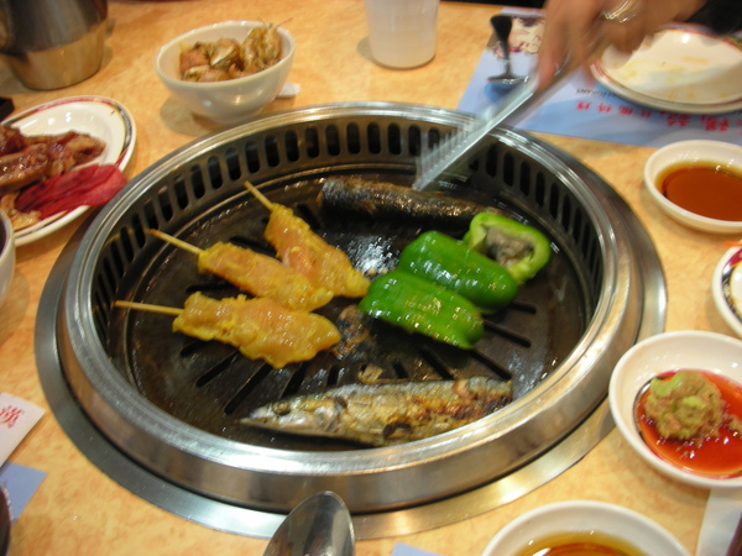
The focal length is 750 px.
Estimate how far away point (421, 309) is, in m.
0.468
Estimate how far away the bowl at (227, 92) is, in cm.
62.7
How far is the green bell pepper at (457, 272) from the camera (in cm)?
50.3
